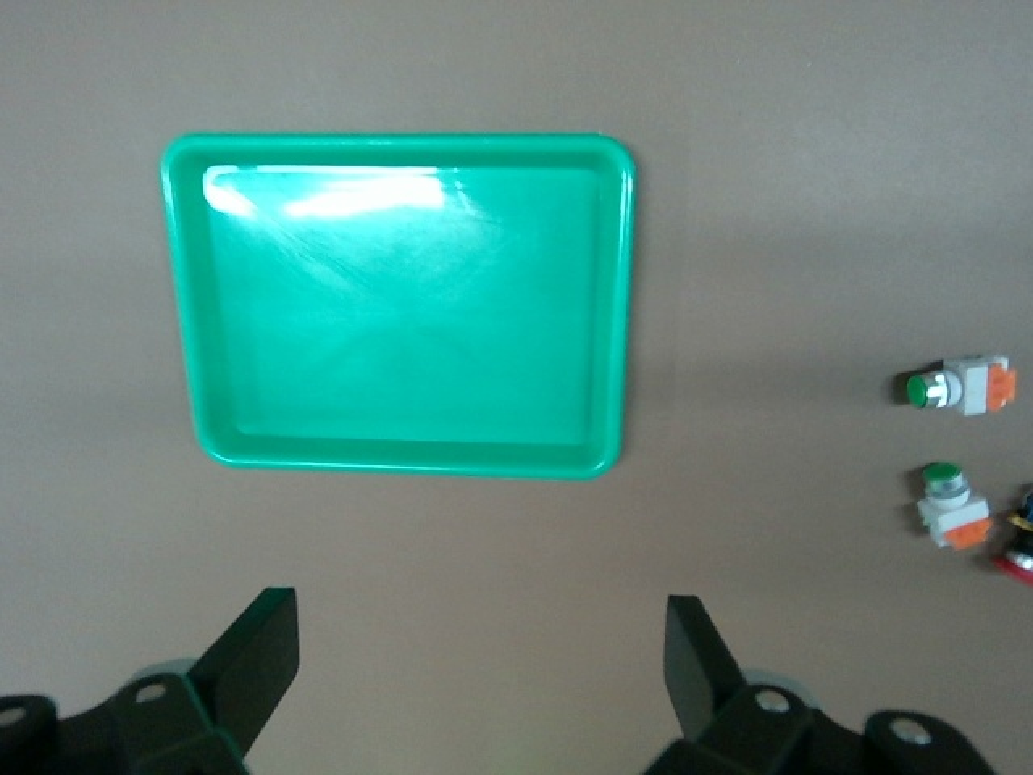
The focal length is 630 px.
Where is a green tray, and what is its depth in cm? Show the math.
Location: (404, 302)
Opposite edges: (179, 306), (627, 306)
Apparent size = 627 - 179 = 448 px
True size ≈ 33.6 cm
Depth = focal length * true size / apparent size = 630 * 33.6 / 448 = 47.2 cm
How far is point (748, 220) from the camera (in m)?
0.46
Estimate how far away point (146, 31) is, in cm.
43.9
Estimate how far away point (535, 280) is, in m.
0.47
